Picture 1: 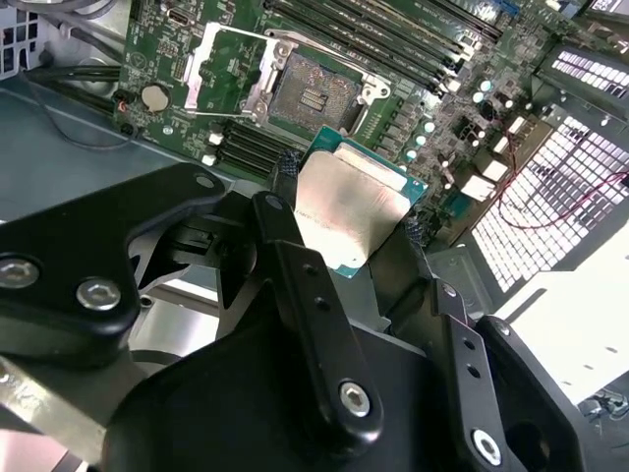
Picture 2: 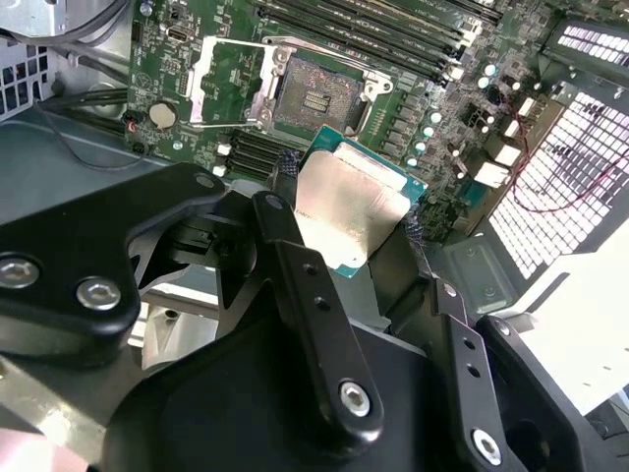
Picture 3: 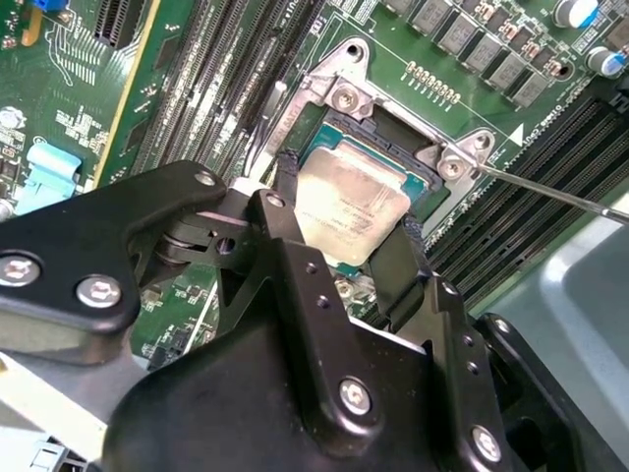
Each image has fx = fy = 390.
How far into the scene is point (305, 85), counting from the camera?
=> about 12.8 centimetres
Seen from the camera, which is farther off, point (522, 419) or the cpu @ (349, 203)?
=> the cpu @ (349, 203)
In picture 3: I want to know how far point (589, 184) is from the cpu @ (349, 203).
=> about 9.3 centimetres
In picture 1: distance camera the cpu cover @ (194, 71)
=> about 24.6 centimetres
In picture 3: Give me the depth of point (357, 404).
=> about 6.1 centimetres
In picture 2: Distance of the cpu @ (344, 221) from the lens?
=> about 14.4 centimetres
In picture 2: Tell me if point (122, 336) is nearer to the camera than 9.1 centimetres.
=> yes
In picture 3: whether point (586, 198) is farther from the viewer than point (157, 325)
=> no
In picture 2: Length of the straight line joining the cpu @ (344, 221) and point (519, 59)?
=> about 23.3 centimetres
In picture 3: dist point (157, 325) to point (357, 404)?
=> about 16.5 centimetres
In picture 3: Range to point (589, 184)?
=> about 14.8 centimetres
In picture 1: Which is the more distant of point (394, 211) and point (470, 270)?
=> point (470, 270)
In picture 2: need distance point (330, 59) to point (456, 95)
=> about 10.1 centimetres
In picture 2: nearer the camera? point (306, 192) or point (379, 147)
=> point (306, 192)
